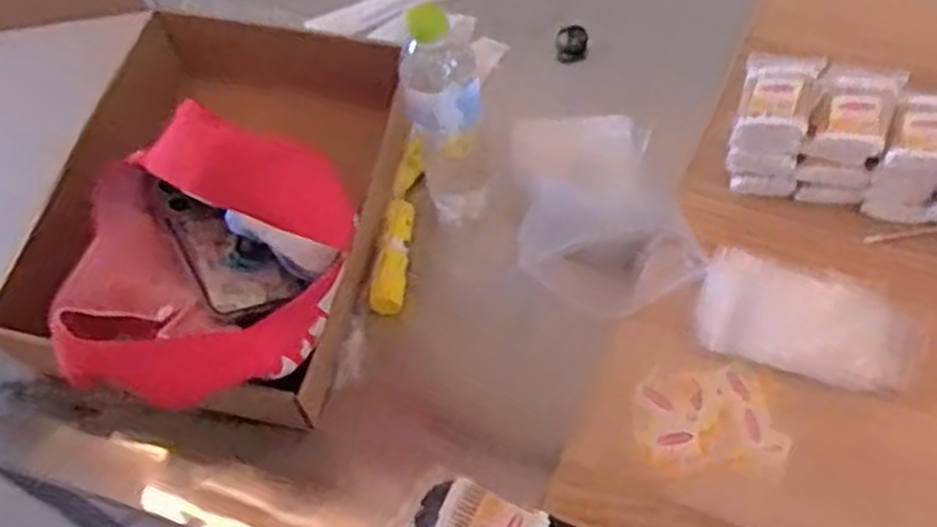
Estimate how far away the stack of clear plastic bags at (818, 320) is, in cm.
71.4
